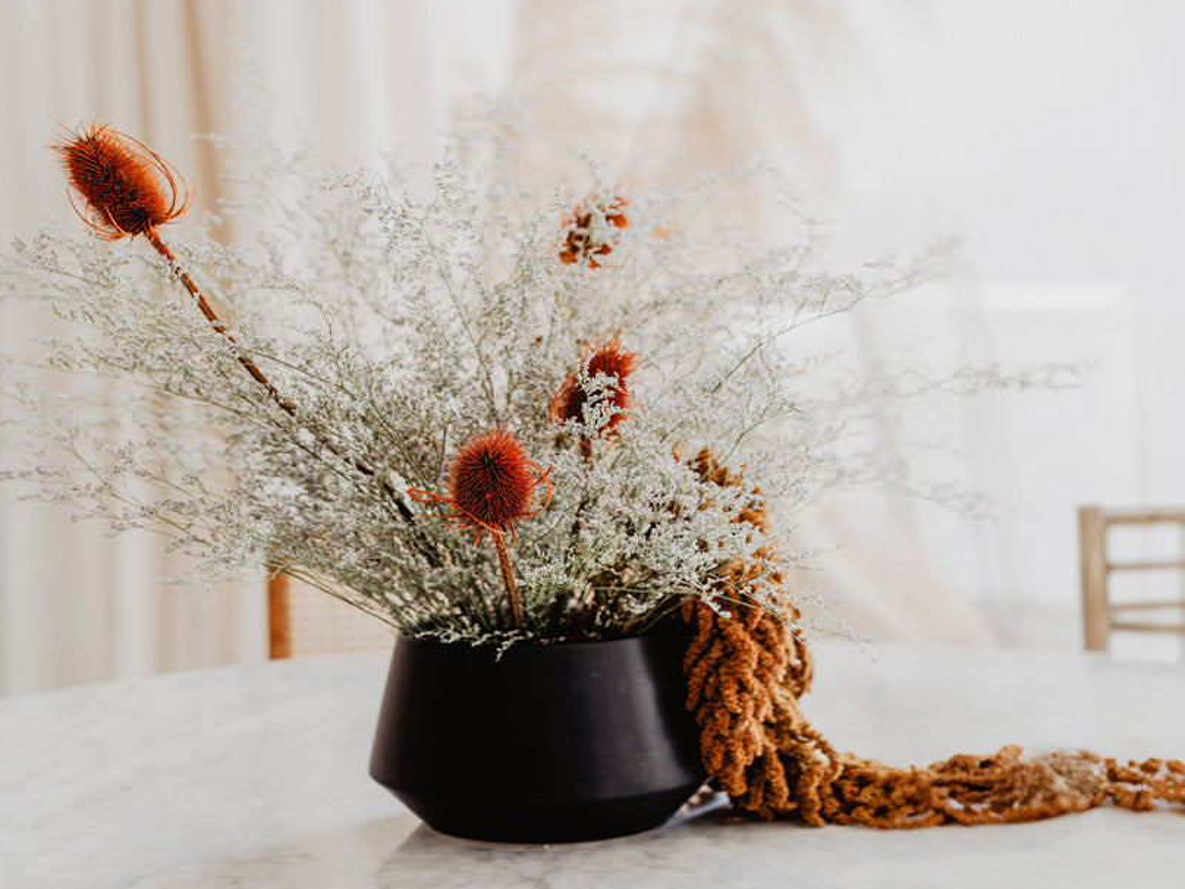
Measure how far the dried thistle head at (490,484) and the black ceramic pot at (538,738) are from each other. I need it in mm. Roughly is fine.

195 mm

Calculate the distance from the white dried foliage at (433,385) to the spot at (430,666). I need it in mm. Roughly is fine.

174 mm

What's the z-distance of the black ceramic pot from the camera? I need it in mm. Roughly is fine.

1104 mm

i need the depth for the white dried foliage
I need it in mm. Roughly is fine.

1132 mm

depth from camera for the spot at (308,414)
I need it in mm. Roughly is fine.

1130 mm

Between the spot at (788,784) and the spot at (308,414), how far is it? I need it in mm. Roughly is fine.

387 mm

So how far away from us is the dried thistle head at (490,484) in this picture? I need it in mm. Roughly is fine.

988 mm

